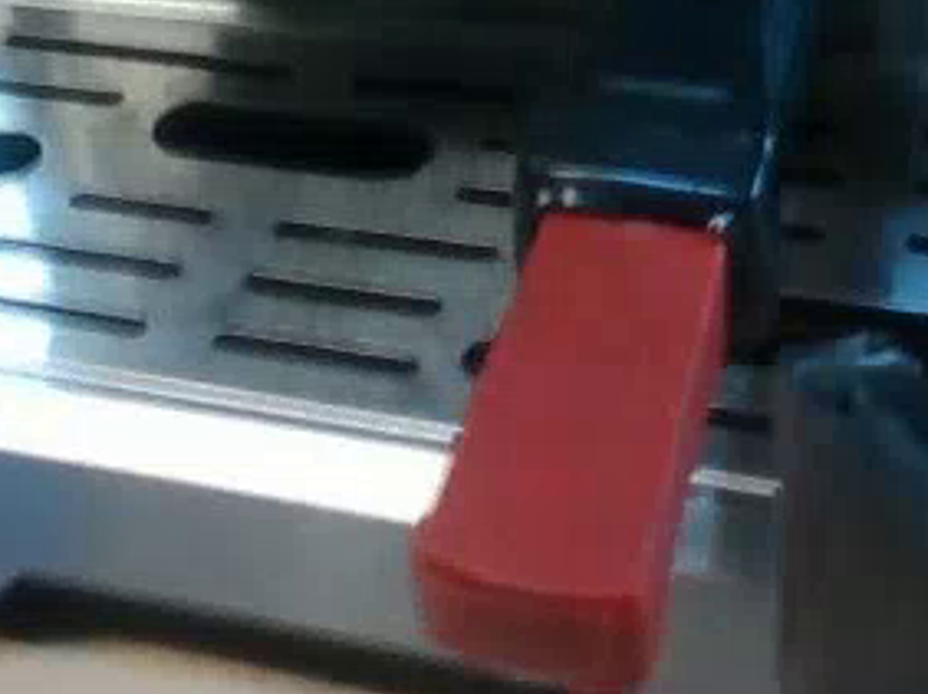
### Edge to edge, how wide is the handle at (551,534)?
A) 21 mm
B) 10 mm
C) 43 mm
A)

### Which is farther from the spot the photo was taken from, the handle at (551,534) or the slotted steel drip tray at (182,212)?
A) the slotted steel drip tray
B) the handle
A)

